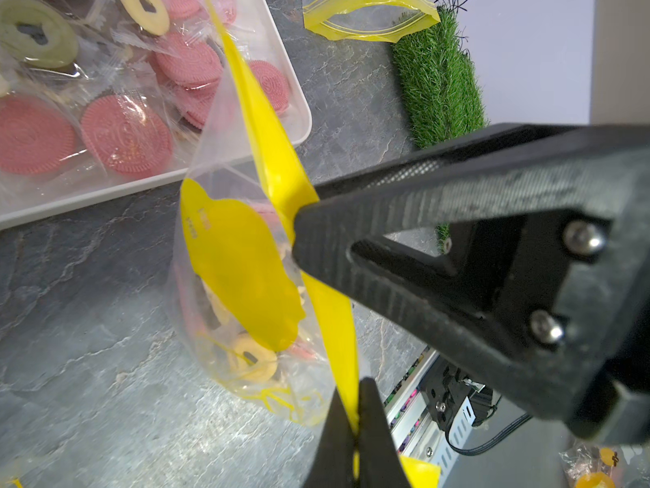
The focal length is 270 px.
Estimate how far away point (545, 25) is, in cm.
43.6
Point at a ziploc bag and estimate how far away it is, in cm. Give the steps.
Position in the image: (339, 19)
Endpoints: (304, 21), (439, 21)
Apparent size = 439 - 304 = 135 px
True size ~ 16.0 cm
Distance from the camera = focal length * true size / apparent size = 270 * 16.0 / 135 = 32.0 cm
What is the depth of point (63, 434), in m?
0.159
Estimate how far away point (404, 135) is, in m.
0.383
